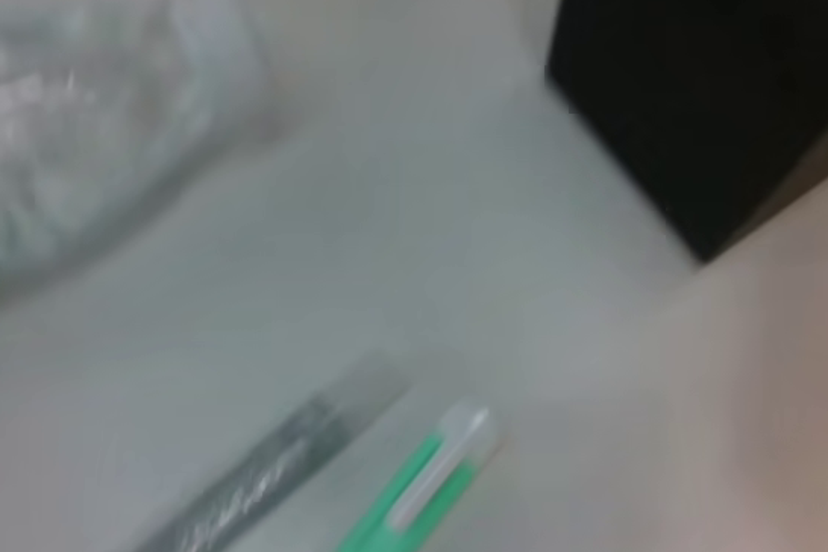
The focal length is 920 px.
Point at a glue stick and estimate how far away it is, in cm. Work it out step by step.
Pixel: (216, 519)
Opposite edges: (204, 492), (241, 535)
Apparent size = √((241 - 204)² + (535 - 492)²) = 57 px
Real size ≈ 1.5 cm
Distance from the camera = focal length × real size / apparent size = 920 × 1.5 / 57 = 24.2 cm
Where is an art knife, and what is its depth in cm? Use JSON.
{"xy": [390, 542], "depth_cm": 23.2}
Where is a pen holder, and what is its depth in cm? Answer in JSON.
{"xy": [708, 56], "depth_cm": 18.9}
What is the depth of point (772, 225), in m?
0.247
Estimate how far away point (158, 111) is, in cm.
26.0
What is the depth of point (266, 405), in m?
0.245
